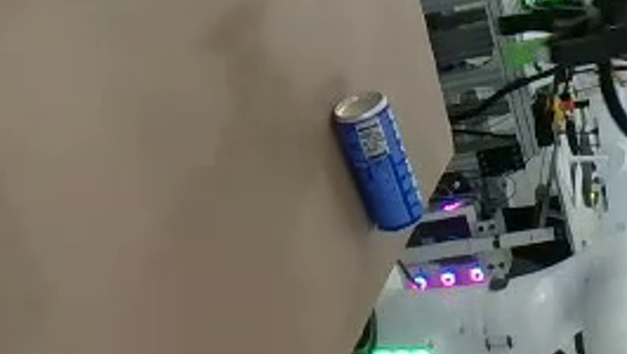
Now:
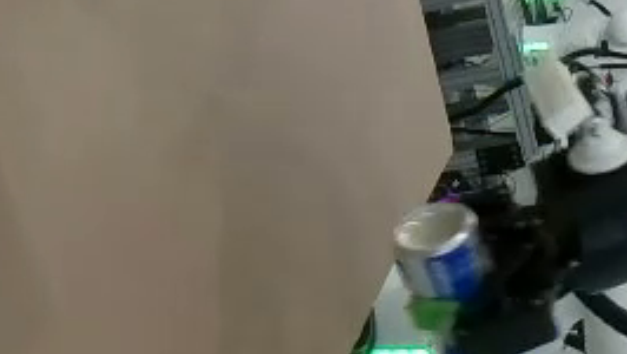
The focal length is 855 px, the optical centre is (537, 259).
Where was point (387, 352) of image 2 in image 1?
[388, 353]
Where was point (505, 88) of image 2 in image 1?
[506, 89]
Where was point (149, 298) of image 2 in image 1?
[151, 299]
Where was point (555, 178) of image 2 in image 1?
moved
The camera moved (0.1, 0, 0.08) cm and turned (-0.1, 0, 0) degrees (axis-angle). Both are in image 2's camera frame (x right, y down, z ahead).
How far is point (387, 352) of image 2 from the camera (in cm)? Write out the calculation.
Match in image 1: (388, 353)
Lens distortion: small
With the camera's turn undone = (388, 353) rotated by (0.1, 0, 0) degrees = (388, 351)
Disparity in x = 388 − 387 = 1 px, too small to triangulate
Depth by eye ≈ 101.3 cm
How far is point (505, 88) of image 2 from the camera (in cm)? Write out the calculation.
Match in image 1: (506, 89)
Lens distortion: small
With the camera's turn undone = (506, 89) rotated by (0.1, 0, 0) degrees = (506, 87)
Disparity in x = 506 − 505 = 1 px, too small to triangulate
Depth by eye ≈ 235.0 cm
